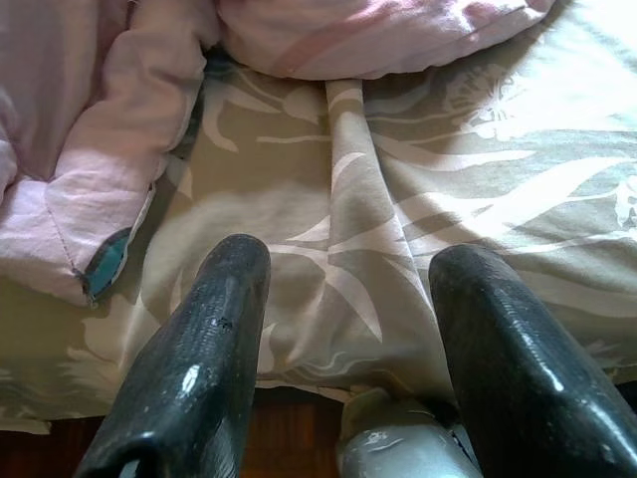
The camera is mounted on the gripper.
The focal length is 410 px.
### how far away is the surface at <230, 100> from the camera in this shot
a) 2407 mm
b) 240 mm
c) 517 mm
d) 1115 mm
b

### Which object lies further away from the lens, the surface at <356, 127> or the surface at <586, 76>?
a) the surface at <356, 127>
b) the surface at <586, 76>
b

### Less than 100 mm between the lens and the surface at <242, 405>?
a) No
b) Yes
b

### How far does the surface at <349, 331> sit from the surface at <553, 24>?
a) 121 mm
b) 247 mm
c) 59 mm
b

